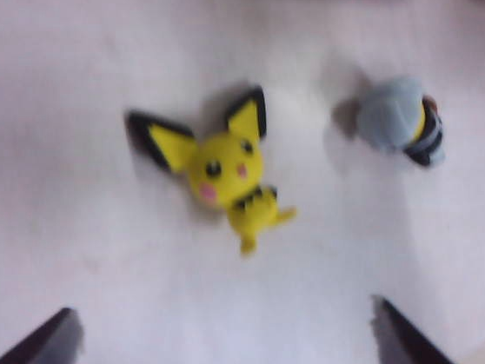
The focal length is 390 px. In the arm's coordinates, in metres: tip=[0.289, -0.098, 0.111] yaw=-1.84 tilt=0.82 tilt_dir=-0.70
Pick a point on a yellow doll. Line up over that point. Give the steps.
Yellow doll: pixel (223, 165)
Spot straight below the gripper: (156, 282)
Gap right in the image ≈ 0.017 m
Gap up in the image ≈ 0.048 m
Image right, in the arm's axes = (cos(yaw), sin(yaw)) = (cos(-1.84), sin(-1.84)) = (-0.266, -0.964)
Image up, in the arm's axes = (-sin(yaw), cos(yaw)) = (0.964, -0.266)
Move = gap right * image right + gap up * image up = 0.017 * (-0.266, -0.964) + 0.048 * (0.964, -0.266) = (0.042, -0.029) m
Goal = tip + move = (0.289, -0.098) + (0.042, -0.029) = (0.331, -0.127) m
Distance to move = sqrt(0.042^2 + (-0.029)^2) = 0.051 m
Lined up already (within 0.02 m)? 0.051 >= 0.02, so no
